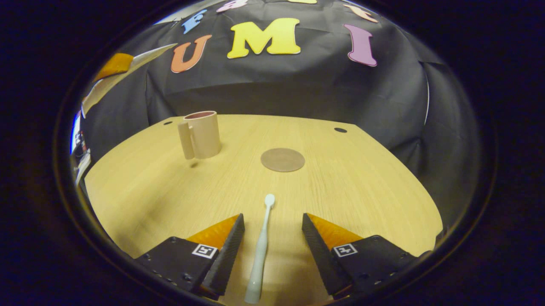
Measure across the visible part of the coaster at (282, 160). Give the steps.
Actual size ≈ 9.2 cm
Opposite edges: (260, 160), (304, 160)
Apparent size = 304 - 260 = 44 px
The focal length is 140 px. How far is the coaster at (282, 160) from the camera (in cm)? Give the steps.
Depth = focal length · actual size / apparent size = 140 · 9.2 / 44 = 29.3 cm
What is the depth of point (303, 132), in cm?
42.8
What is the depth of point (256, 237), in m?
0.129
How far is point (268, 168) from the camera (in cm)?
25.3
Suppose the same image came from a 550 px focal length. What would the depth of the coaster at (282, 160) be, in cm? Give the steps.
Depth = focal length · actual size / apparent size = 550 · 9.2 / 44 = 115.0 cm
